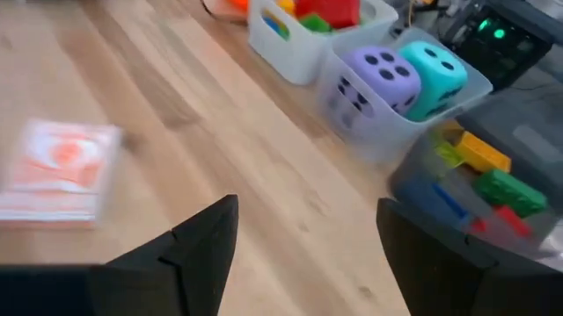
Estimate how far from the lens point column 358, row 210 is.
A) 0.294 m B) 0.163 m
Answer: A)
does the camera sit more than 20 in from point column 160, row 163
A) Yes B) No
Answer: B)
